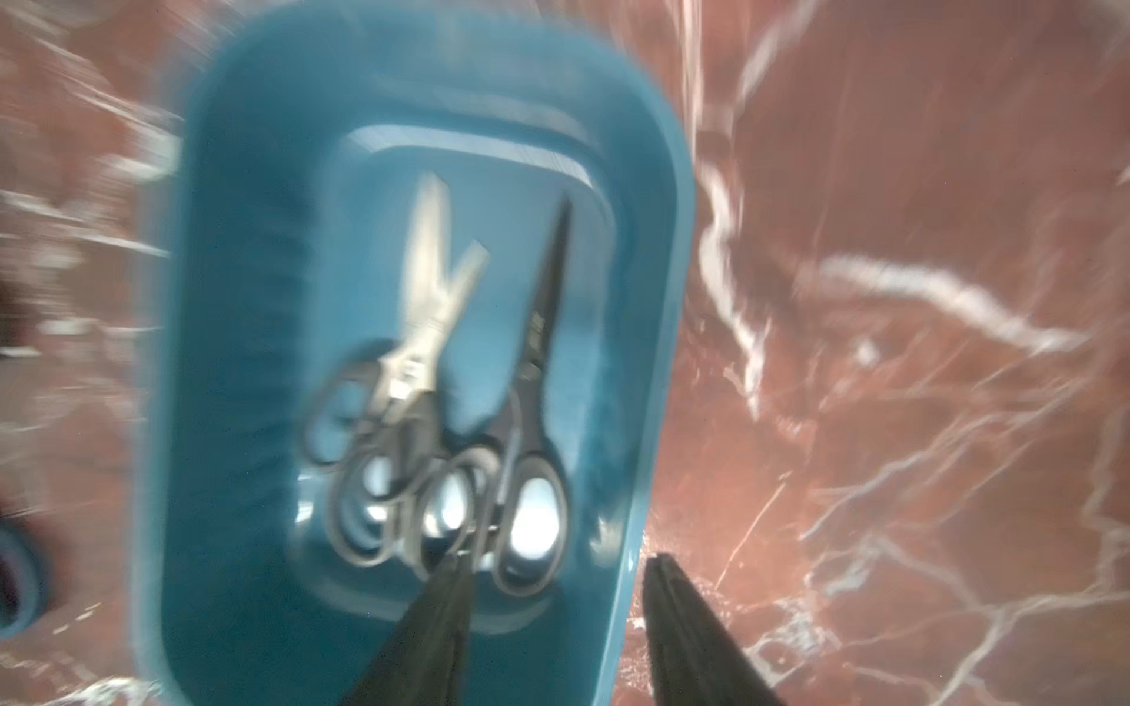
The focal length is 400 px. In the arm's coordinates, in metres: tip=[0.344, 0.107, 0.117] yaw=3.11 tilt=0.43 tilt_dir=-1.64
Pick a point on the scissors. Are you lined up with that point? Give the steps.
Scissors: at (519, 528)
Spot straight below the gripper: (554, 454)
Offset right in the image ≈ -0.016 m
Offset up in the image ≈ -0.035 m
Image right, in the arm's axes = (cos(yaw), sin(yaw)) = (cos(3.11), sin(3.11)) = (-1.000, 0.032)
Image up, in the arm's axes = (-sin(yaw), cos(yaw)) = (-0.032, -1.000)
Move = offset right × image right + offset up × image up = -0.016 × (-1.000, 0.032) + (-0.035) × (-0.032, -1.000) = (0.017, 0.034) m
Goal = tip + move = (0.344, 0.107) + (0.017, 0.034) = (0.361, 0.141) m
Length of the move = √(0.017² + 0.034²) = 0.038 m
Lined up (within 0.02 m)? 0.038 ≥ 0.02, so no
